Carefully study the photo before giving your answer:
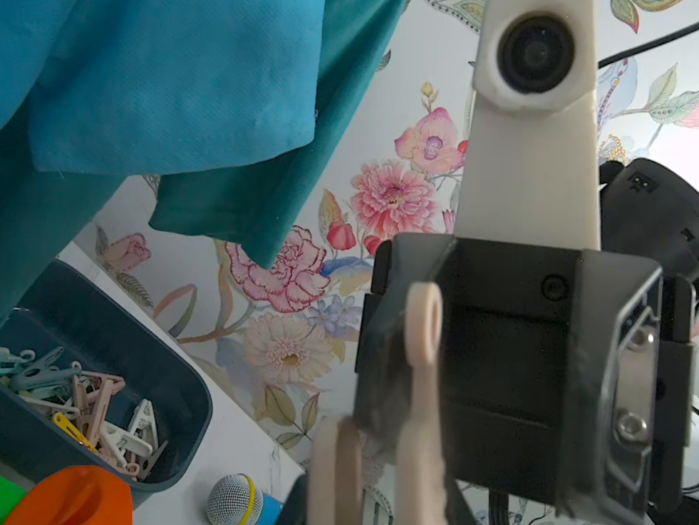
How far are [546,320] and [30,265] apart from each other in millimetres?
272

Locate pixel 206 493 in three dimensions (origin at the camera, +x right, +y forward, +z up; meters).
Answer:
(-0.151, 0.541, -0.230)

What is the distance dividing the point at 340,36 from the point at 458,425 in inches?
8.47

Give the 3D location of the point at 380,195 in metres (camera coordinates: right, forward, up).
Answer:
(0.047, 0.679, 0.090)

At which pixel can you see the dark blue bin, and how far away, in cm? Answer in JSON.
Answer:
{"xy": [145, 334], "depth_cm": 54.1}

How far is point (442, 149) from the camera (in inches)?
25.74

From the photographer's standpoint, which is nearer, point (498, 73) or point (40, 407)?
point (498, 73)

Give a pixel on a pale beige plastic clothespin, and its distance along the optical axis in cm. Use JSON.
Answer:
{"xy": [416, 482], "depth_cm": 7.2}

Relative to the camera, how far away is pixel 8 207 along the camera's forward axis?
0.842 ft

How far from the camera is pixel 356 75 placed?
0.281 m

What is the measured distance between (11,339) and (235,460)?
0.887 ft

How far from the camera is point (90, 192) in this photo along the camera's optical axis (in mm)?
267

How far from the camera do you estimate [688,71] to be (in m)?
0.588

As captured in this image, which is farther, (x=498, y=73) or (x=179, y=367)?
(x=179, y=367)

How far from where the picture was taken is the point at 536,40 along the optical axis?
133mm

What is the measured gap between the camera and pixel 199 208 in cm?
30.6

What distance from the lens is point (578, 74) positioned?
13.0cm

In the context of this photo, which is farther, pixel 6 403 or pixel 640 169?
pixel 6 403

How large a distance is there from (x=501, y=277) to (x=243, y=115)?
143 millimetres
